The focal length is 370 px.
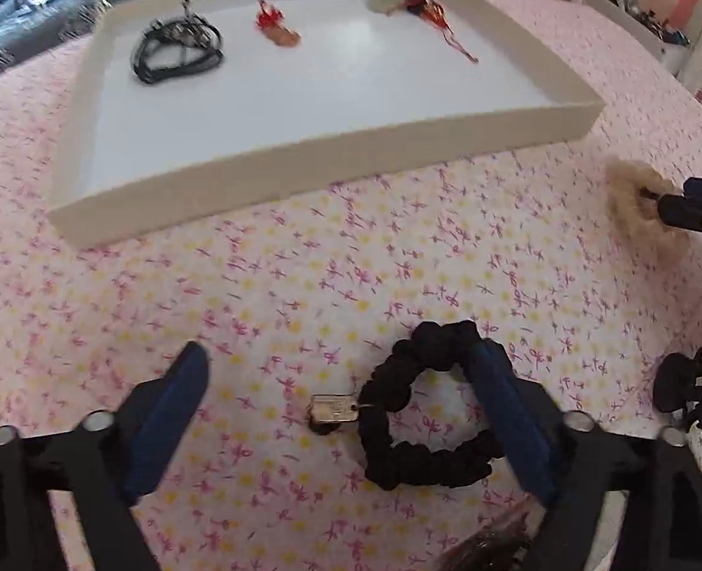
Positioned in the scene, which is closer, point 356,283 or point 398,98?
point 356,283

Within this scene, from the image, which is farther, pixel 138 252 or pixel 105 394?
pixel 138 252

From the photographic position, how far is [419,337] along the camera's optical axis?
131 millimetres

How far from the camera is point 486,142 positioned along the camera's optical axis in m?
0.186

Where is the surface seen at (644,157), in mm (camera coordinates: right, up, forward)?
(243, 96, 224)

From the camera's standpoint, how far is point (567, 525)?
0.047 m

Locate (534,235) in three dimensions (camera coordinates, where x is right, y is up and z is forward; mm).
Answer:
(95, 24, 176)

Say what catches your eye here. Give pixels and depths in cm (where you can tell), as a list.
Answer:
- brown packet [484, 564]
- small charm [336, 412]: 11.8 cm
- cream flower [627, 181]: 18.0 cm
- black scrunchie [418, 406]: 13.6 cm
- white tray [460, 127]: 16.7 cm

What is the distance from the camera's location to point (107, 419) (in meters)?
0.068

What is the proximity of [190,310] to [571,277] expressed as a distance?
0.178m

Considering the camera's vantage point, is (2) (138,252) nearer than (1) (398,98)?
Yes

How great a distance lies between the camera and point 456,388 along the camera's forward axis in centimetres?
13.9

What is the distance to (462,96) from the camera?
22.0 centimetres

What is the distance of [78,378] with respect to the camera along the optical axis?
12.3 centimetres

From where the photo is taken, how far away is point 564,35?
0.311 meters

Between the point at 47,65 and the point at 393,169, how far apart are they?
1.113 feet

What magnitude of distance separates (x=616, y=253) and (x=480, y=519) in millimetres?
160

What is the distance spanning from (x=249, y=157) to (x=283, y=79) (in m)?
0.107
